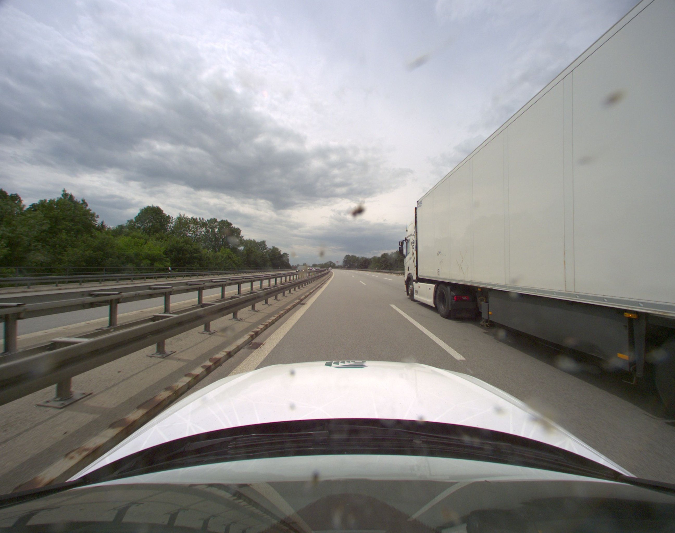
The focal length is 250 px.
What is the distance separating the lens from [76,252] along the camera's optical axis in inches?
1229

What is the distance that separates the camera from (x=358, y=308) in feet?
30.6

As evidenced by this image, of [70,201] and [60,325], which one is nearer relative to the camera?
[60,325]

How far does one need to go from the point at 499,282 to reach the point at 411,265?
263 inches

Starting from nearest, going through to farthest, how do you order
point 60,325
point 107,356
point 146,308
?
1. point 107,356
2. point 60,325
3. point 146,308

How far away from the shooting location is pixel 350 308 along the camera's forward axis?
931 centimetres

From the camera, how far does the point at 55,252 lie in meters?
34.4

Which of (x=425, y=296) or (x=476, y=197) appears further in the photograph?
(x=425, y=296)

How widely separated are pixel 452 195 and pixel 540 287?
11.6 feet

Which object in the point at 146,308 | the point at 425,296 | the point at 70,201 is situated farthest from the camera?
the point at 70,201

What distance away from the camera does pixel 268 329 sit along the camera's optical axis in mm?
6279

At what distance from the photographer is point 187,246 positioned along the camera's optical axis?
42.3m

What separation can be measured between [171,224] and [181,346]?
8976cm

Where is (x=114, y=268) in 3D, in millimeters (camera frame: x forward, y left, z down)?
(32507, 29360, 511)

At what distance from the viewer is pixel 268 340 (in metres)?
5.40

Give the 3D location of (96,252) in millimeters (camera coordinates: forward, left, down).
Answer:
(32857, 32007, -1641)

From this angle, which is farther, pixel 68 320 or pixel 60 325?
pixel 68 320

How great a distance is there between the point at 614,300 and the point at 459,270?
11.6ft

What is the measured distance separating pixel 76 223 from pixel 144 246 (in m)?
11.6

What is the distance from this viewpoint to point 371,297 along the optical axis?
12428 millimetres

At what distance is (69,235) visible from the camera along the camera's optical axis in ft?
116

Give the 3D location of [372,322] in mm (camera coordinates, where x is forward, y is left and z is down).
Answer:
(6964, -824, 1554)

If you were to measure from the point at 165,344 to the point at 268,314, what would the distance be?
3.64 metres
